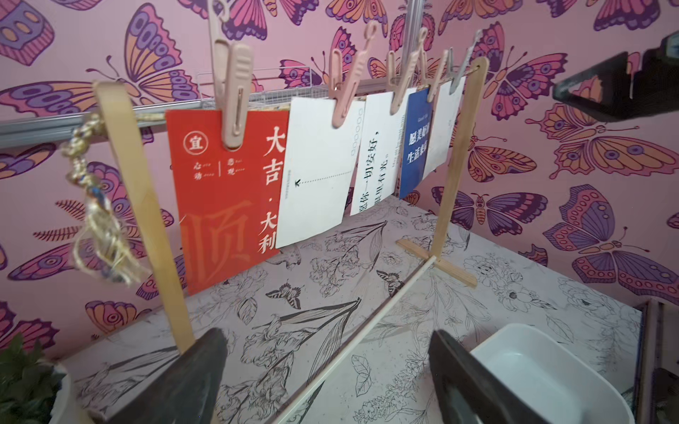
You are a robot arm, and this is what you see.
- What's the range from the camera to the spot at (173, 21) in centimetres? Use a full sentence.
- As far as I can tell, the spot at (173, 21) is 41.1 centimetres from the camera.
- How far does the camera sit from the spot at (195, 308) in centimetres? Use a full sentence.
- From the lens, the spot at (195, 308) is about 55.3 centimetres away.
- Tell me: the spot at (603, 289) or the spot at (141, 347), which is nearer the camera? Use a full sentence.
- Of the spot at (603, 289) and the spot at (141, 347), nearest the camera position is the spot at (141, 347).
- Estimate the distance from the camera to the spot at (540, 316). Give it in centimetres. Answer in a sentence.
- The camera's distance to the spot at (540, 316) comes out to 53.1 centimetres.
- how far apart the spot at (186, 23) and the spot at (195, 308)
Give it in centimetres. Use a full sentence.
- The spot at (195, 308) lies at a distance from the spot at (186, 23) of about 54.6 centimetres.
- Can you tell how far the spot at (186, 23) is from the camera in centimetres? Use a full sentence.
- The camera sees the spot at (186, 23) at a depth of 42.3 centimetres.
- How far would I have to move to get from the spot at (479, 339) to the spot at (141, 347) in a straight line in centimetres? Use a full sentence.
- Measured point to point, the spot at (479, 339) and the spot at (141, 347) are 69.0 centimetres apart.
